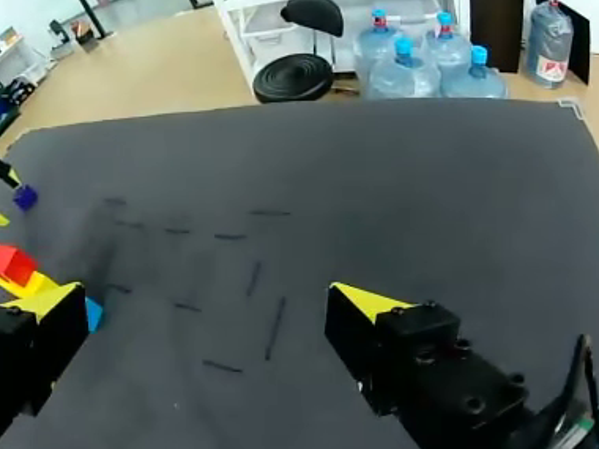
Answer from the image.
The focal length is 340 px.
[INFO] the spot at (252, 25) camera depth (millimetres): 1465
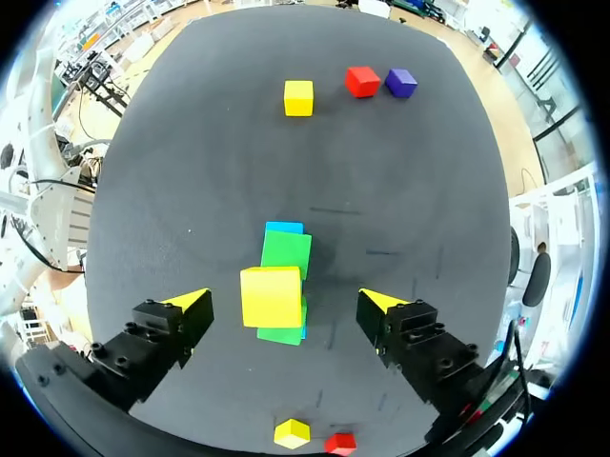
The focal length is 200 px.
[INFO] the spot at (213, 130) camera depth (millimetres): 209
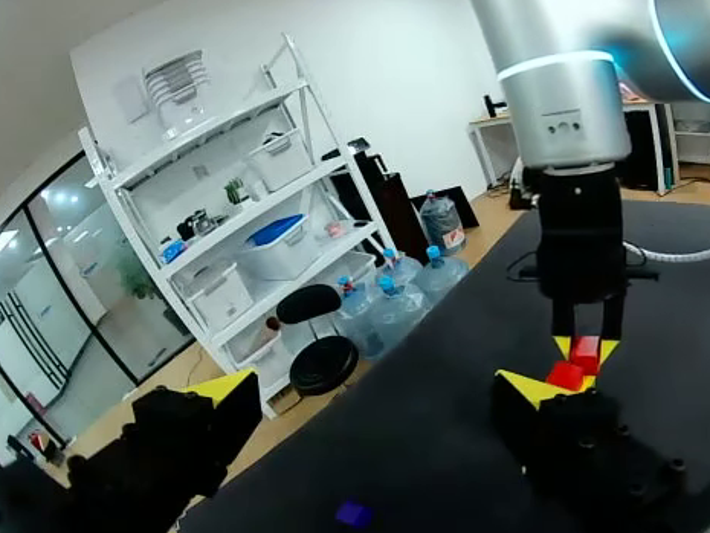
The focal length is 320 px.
[INFO] the spot at (390, 327) camera depth (millimetres): 1376
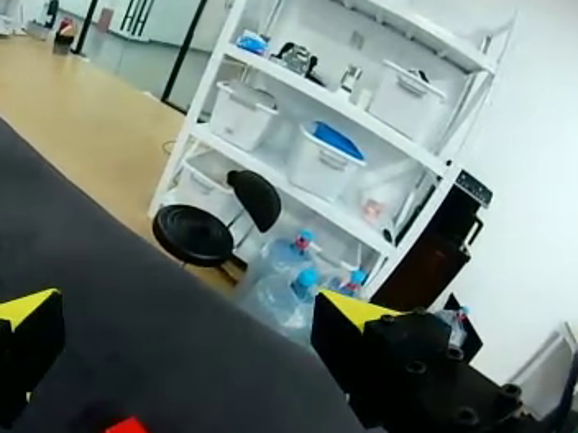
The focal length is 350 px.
[INFO] the spot at (475, 214) camera depth (millimetres): 1666
